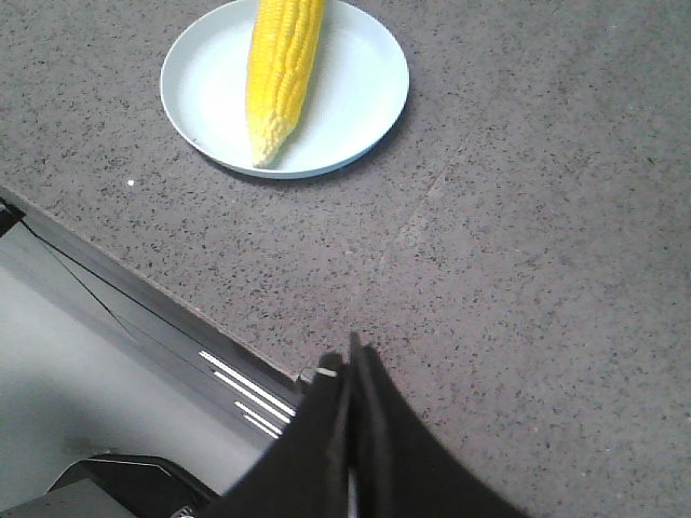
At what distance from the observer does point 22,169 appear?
14.85 inches

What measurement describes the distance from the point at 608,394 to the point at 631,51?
11.64 inches

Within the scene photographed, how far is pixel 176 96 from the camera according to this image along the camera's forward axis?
0.400 metres

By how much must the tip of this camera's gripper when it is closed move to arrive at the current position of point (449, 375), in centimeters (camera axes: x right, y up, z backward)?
(6.0, -4.3, -19.6)

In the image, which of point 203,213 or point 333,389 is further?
point 203,213

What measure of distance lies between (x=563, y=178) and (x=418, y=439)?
1.133 feet

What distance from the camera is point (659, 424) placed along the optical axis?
301 mm

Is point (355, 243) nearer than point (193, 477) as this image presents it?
Yes

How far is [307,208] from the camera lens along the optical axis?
366 millimetres

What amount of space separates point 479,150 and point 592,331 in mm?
148

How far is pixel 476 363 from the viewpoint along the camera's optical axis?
316mm

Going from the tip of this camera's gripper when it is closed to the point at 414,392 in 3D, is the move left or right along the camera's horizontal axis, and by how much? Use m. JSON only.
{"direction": "right", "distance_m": 0.038}

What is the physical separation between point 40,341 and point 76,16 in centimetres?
98.0

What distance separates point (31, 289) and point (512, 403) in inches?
50.44

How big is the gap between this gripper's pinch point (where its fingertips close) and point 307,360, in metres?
0.203

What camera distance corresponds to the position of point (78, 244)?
0.378m

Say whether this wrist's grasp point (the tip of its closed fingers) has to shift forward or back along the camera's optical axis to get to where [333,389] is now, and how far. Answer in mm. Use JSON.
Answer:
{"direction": "back", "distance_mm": 22}

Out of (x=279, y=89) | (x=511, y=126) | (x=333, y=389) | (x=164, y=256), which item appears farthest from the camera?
(x=511, y=126)

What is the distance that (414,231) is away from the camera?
0.359 m

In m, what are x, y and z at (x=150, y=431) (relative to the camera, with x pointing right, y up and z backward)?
(-0.404, -0.390, -1.131)

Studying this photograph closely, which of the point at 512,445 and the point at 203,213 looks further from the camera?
the point at 203,213

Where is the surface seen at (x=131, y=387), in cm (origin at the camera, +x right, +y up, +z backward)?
(-46.1, -30.9, -117.1)

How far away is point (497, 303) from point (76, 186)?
0.295 m

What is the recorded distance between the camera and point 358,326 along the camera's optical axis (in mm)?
326

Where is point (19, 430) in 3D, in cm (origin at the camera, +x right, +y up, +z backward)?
(-67.8, -38.7, -112.8)

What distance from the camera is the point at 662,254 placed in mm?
353

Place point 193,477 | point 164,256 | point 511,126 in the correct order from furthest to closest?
point 193,477, point 511,126, point 164,256
